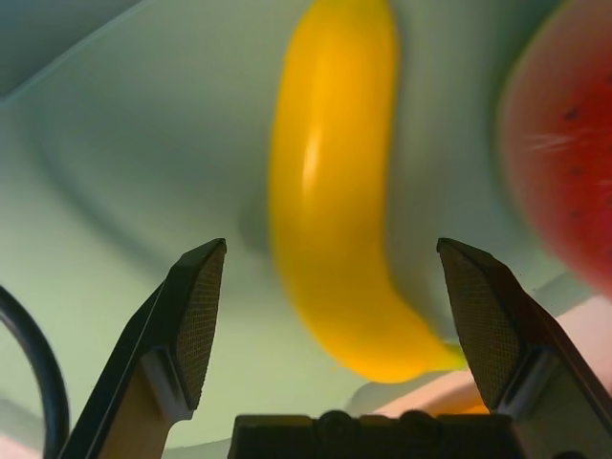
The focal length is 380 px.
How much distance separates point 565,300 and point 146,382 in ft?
0.645

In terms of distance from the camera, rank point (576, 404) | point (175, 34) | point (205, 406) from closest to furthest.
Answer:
point (576, 404) < point (175, 34) < point (205, 406)

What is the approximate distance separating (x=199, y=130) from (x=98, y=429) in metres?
0.096

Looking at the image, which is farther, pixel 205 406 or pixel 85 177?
pixel 205 406

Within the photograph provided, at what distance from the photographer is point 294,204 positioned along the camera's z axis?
12.2cm

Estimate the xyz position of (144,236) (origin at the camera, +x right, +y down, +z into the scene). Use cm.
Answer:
(-6.0, 0.3, 14.4)

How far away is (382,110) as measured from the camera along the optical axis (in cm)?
11.8

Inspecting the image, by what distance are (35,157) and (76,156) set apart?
1.3 centimetres

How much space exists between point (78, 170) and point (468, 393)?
216mm

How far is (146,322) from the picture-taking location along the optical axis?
85 mm

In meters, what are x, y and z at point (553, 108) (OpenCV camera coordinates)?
(0.085, -0.041, 0.125)

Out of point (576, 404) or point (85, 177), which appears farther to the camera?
point (85, 177)

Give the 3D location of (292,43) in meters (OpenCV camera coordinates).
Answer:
(-0.003, -0.058, 0.117)

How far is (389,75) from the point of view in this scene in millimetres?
116

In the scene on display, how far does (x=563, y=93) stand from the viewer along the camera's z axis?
0.401 ft

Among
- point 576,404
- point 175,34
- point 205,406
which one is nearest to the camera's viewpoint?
point 576,404

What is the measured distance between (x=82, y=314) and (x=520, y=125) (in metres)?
0.186

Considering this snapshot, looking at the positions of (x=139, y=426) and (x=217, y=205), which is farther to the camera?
(x=217, y=205)

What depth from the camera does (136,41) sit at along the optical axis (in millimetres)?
118

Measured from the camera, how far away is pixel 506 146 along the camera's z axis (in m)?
0.142

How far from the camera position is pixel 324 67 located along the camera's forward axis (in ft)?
0.358

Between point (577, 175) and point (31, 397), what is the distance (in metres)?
0.242

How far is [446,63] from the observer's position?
0.130 metres
